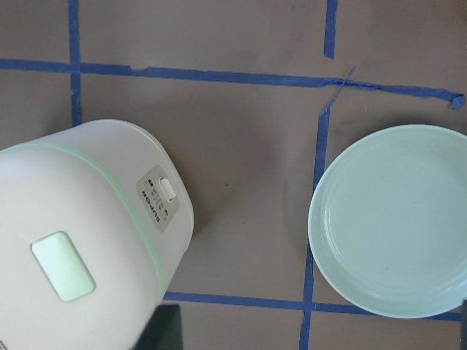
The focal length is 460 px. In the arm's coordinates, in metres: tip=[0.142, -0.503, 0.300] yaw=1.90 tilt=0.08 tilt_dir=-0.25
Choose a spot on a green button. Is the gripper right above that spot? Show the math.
Green button: at (58, 257)
Going straight down, the gripper lands at: (310, 155)
Offset right in the image ≈ -0.160 m
Offset up in the image ≈ -0.030 m
Image right, in the arm's axes = (cos(yaw), sin(yaw)) = (cos(1.90), sin(1.90)) = (-0.323, 0.946)
Image up, in the arm's axes = (-sin(yaw), cos(yaw)) = (-0.946, -0.323)
Move = offset right × image right + offset up × image up = -0.160 × (-0.323, 0.946) + (-0.030) × (-0.946, -0.323) = (0.080, -0.142) m
Goal = tip + move = (0.142, -0.503) + (0.080, -0.142) = (0.222, -0.645) m
Distance to move = √(0.080² + (-0.142)²) = 0.163 m
Lined up (within 0.02 m)? 0.163 ≥ 0.02, so no
